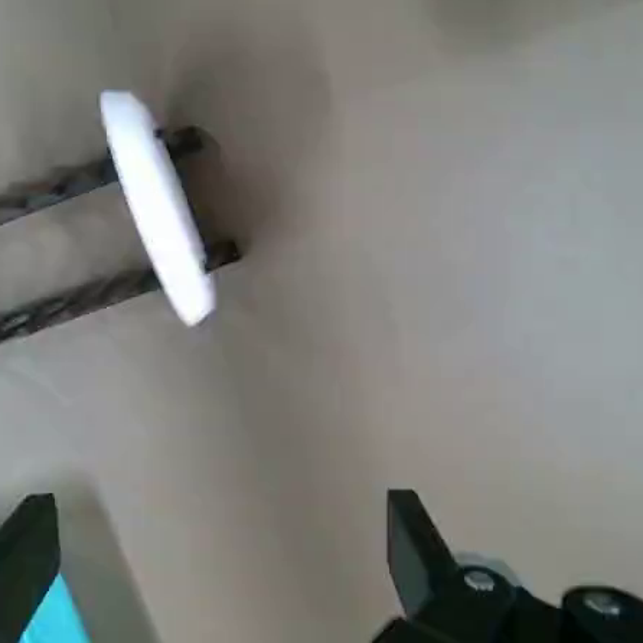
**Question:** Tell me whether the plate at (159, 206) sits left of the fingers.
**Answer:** yes

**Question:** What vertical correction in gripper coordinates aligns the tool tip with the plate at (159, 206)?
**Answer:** Shift 0.089 m up.

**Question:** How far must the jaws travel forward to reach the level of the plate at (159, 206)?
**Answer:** Roughly 0.201 m ahead of the tips.

